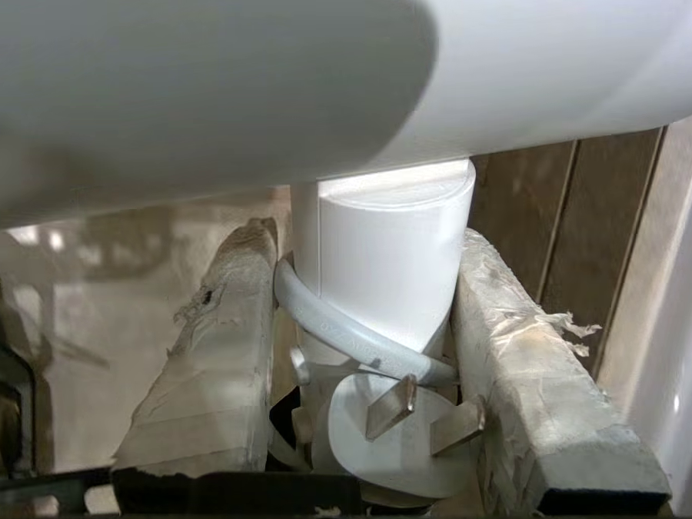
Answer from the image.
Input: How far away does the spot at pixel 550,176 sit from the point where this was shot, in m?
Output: I'd say 0.394 metres.
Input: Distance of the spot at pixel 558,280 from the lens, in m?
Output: The camera is 0.389 metres from the spot at pixel 558,280.
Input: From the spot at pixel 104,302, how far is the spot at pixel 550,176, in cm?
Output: Just about 65.1 centimetres.
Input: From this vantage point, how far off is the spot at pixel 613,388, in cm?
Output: About 37.5 centimetres from the camera.
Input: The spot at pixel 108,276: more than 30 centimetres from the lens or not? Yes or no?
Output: Yes
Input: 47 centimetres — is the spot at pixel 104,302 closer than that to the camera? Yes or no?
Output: No
